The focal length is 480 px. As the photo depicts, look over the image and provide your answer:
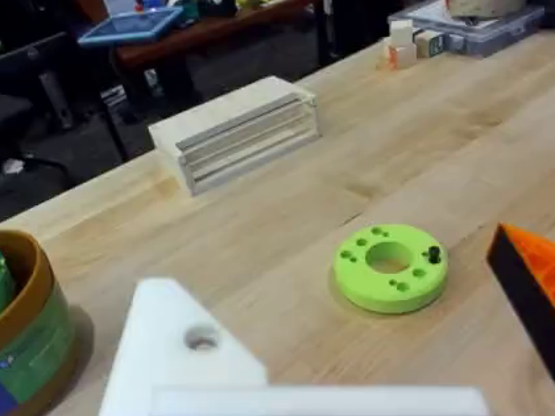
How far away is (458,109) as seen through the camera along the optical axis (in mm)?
589

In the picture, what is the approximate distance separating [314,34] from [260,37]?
0.46 metres

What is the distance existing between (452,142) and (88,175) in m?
2.33

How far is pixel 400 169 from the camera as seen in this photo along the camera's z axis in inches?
20.22

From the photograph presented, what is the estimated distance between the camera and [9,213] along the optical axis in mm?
2342

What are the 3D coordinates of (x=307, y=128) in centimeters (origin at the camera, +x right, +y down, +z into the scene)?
(3.7, -9.8, 59.6)

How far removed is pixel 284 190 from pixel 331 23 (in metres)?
2.59

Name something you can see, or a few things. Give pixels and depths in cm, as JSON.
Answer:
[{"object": "bare white holder", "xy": [185, 362], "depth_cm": 10.2}]

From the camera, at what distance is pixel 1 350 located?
0.985 feet

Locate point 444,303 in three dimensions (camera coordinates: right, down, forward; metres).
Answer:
(0.126, 0.072, 0.364)

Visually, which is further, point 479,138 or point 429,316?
point 479,138

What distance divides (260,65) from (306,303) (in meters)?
3.09

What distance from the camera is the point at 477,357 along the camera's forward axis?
32.3cm

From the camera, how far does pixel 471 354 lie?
32.6 cm

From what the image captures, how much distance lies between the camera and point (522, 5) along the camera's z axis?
2.338 ft

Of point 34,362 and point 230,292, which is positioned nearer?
point 34,362

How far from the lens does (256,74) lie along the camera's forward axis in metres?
3.17

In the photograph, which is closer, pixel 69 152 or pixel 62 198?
pixel 62 198
